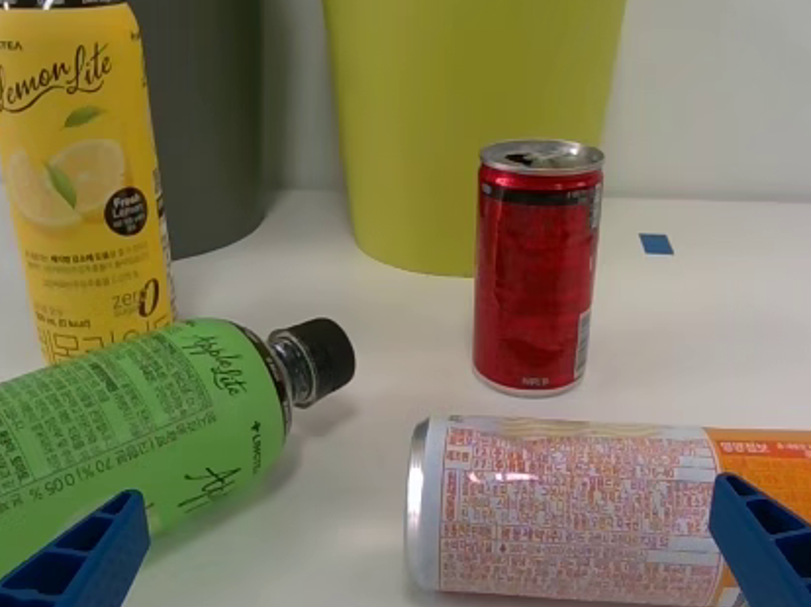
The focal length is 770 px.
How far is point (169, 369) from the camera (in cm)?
24.4
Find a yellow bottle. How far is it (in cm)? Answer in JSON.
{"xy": [61, 73], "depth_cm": 29.3}
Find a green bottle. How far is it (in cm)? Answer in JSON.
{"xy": [189, 418], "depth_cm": 23.9}
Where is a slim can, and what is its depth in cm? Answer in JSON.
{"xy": [473, 504], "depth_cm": 21.3}
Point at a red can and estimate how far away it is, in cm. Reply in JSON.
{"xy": [539, 222], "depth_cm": 30.6}
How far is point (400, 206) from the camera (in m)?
0.46
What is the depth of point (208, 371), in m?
0.25
